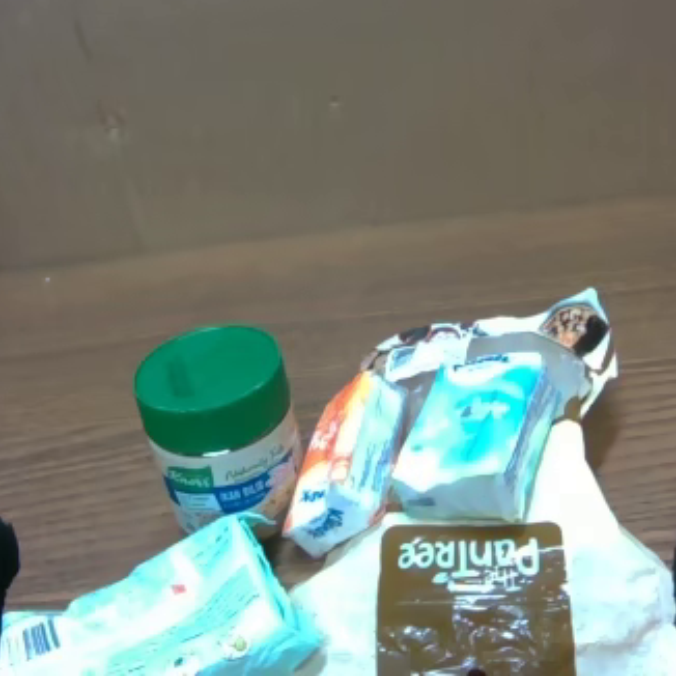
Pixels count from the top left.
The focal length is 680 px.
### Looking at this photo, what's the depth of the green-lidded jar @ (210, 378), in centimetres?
28.6 centimetres

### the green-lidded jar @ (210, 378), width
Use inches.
2.4 inches

